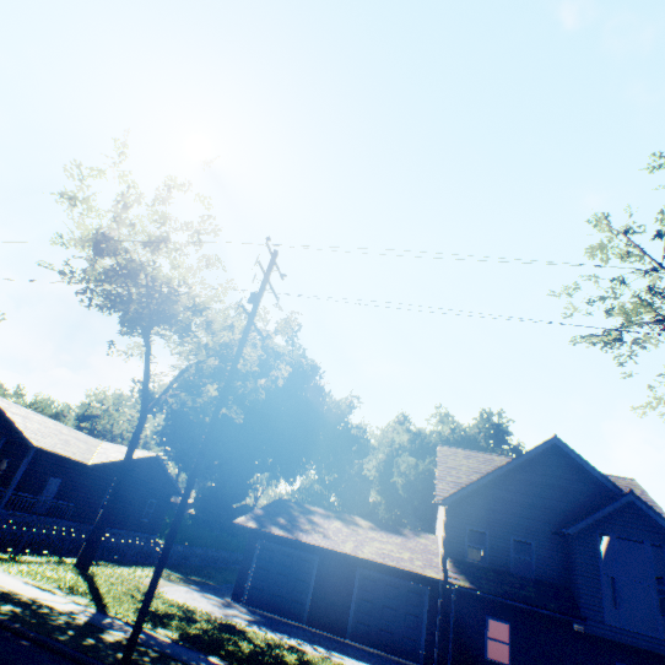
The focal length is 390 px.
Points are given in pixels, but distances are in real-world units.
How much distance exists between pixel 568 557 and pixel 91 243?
2960 centimetres

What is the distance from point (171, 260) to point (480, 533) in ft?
89.7

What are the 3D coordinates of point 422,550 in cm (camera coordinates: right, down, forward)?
(477, 1174, 2134)

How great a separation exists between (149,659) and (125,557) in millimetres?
15720

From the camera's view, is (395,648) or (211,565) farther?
(211,565)

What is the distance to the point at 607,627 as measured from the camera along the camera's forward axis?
16441 millimetres

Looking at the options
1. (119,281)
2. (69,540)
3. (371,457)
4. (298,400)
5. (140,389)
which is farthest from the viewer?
(371,457)

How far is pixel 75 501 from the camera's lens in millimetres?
24098

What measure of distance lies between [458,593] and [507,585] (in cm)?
223

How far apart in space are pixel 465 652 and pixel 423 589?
2.71 meters

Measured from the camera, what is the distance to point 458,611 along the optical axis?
18.3m

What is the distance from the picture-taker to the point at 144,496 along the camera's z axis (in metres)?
29.9

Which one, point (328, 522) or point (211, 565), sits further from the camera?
point (211, 565)

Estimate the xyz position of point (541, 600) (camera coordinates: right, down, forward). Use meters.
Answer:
(8.89, 11.52, 17.31)

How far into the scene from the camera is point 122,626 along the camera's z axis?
10.8m

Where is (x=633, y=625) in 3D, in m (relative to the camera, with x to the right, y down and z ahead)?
(15.74, 15.43, 21.53)

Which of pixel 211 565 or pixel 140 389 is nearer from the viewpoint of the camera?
pixel 211 565

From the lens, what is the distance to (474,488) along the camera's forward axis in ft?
68.5

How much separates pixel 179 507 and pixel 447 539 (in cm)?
1504

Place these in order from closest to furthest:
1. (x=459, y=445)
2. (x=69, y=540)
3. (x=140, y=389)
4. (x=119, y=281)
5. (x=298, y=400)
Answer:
(x=69, y=540)
(x=119, y=281)
(x=140, y=389)
(x=298, y=400)
(x=459, y=445)

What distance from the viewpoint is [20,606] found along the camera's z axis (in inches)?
390

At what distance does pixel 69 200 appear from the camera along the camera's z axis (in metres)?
20.1

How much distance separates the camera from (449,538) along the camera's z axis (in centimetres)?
1988
